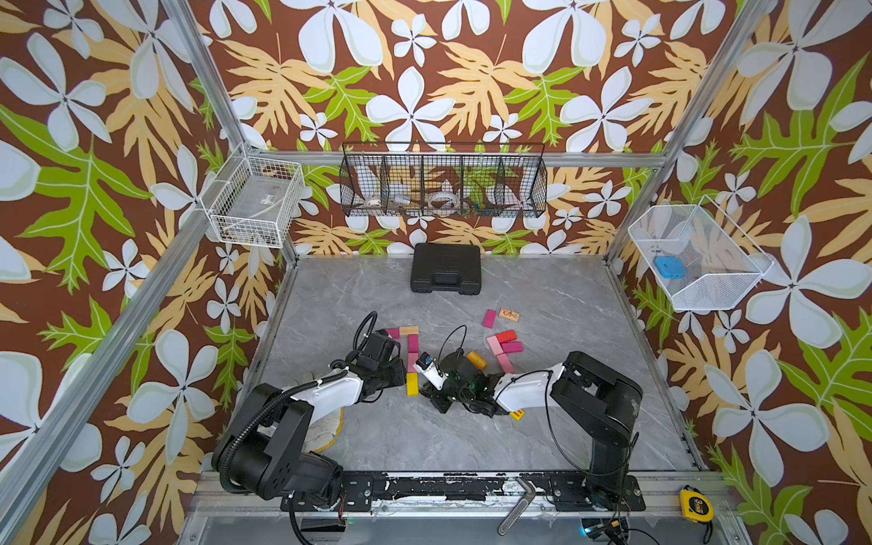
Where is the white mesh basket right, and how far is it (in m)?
(702, 260), 0.830 m
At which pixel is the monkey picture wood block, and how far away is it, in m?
(505, 313), 1.059 m
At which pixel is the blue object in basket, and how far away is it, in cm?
(667, 267), 83.7 cm
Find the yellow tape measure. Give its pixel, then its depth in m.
(695, 506), 0.721 m
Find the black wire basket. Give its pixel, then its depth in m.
(395, 178), 0.989 m
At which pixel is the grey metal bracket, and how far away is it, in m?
(511, 520), 0.717 m
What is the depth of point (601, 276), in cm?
118.7
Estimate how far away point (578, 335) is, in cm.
102.8
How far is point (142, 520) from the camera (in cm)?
61.5
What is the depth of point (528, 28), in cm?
72.1
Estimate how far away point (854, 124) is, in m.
0.528
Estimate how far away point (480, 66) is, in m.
0.779
